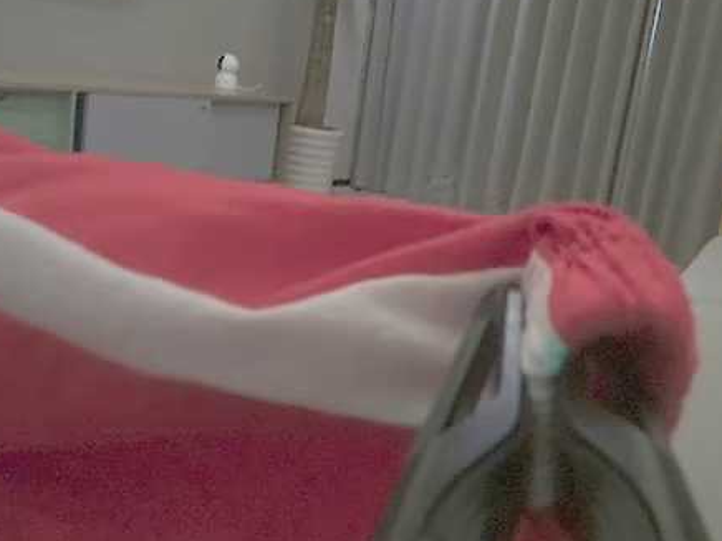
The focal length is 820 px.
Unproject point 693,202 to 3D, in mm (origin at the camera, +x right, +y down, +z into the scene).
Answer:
(1554, -319, 3626)

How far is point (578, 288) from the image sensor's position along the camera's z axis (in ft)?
0.28

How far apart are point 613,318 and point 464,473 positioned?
24 millimetres

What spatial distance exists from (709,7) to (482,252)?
389.8 cm

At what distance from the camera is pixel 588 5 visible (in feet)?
12.37

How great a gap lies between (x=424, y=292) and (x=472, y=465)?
3.8 cm

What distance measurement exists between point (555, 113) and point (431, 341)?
402.5 centimetres

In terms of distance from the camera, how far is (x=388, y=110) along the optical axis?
4.43m

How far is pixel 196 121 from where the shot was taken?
9.787 ft

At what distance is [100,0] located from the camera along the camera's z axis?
2.98 metres

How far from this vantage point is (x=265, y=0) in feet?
11.96

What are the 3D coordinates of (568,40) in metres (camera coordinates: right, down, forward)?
(1.006, -1.131, 3.850)

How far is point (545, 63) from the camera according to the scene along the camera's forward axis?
12.874ft

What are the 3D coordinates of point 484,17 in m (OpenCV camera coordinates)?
(0.619, -1.290, 4.067)

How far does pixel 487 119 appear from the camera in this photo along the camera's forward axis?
4.13 m

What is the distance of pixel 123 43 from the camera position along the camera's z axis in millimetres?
3106
